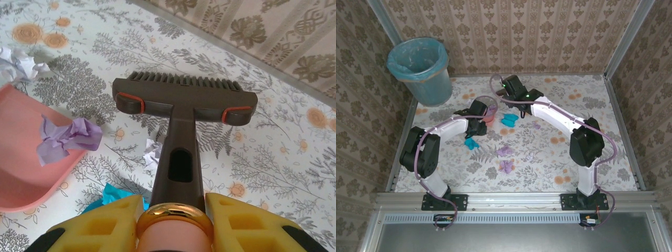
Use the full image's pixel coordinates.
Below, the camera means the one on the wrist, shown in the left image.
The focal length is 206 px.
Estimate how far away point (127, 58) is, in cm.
32.9
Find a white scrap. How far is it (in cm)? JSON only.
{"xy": [153, 152], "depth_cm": 24.9}
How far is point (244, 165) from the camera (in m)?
0.305
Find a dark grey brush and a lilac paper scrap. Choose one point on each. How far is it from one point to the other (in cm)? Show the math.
Dark grey brush: pixel (183, 99), depth ≈ 18.8 cm
Lilac paper scrap: pixel (68, 139), depth ≈ 24.9 cm
Gap across the image ≈ 14.2 cm
Depth gap = 24.9 - 18.8 = 6.1 cm
Straight-line distance = √(gap across the image² + depth gap²) = √(14.2² + 6.1²) = 15.5 cm
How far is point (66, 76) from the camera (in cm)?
29.8
